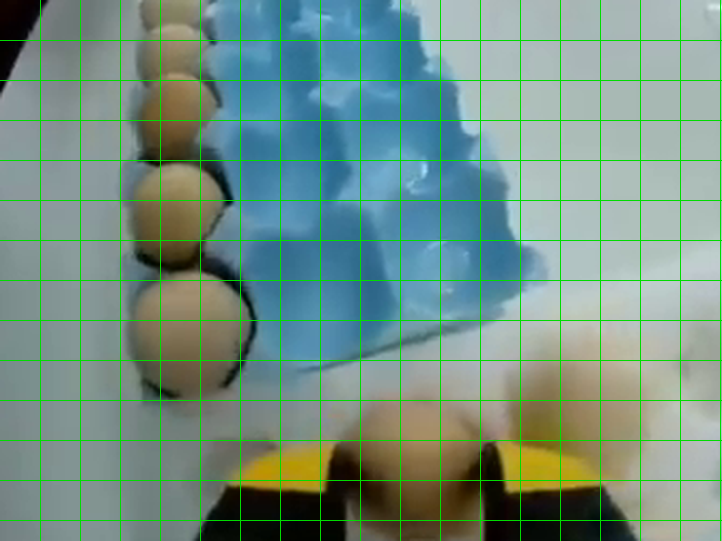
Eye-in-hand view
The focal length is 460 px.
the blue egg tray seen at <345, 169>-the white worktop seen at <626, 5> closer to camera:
The blue egg tray
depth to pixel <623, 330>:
12 centimetres
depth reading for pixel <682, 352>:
12 centimetres
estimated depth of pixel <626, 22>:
21 centimetres
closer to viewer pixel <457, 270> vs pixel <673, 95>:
Pixel <457, 270>
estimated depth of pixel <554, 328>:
13 centimetres
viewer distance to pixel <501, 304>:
13 centimetres
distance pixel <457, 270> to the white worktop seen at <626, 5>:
23 centimetres
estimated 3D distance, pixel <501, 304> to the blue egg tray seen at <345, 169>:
7 centimetres
